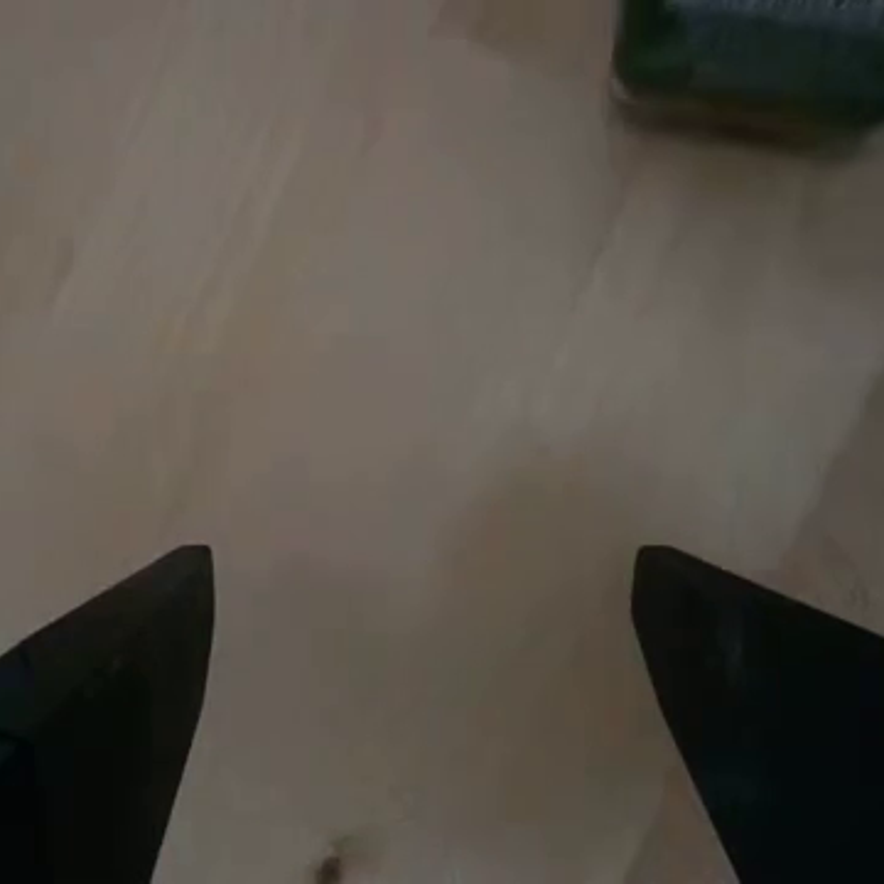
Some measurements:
Question: What advance is still needed to bring the fingertips level with the green jar at 791,52?
[1] 19 mm [2] 34 mm
Answer: [1]

Question: Does the end effector need a leftward or rightward shift to align with the green jar at 791,52?
[1] right [2] left
Answer: [1]

Question: How much up or down, in gripper terms, separates the jaws' aim from the green jar at 791,52?
[1] 69 mm up [2] 69 mm down
Answer: [1]

